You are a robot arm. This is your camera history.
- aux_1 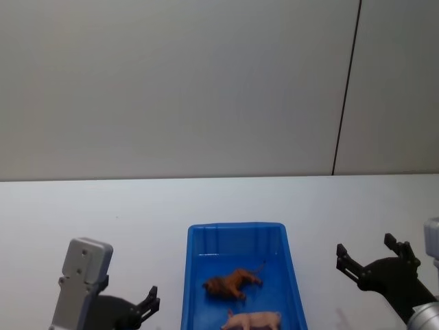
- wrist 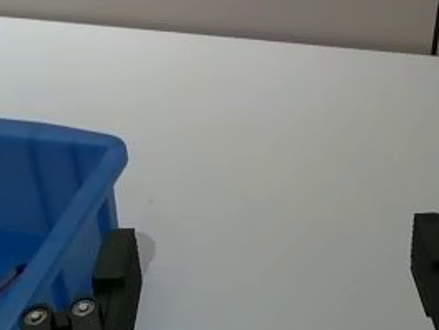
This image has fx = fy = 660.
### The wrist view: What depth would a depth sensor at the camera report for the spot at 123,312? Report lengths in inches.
6.5 in.

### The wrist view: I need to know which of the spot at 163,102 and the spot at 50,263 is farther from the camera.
The spot at 163,102.

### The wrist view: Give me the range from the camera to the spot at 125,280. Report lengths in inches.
6.6 in.

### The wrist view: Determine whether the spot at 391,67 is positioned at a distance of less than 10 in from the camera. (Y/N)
N.

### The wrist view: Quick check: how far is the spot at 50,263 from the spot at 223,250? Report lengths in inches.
4.7 in.

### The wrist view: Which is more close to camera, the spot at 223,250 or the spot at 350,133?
The spot at 223,250.

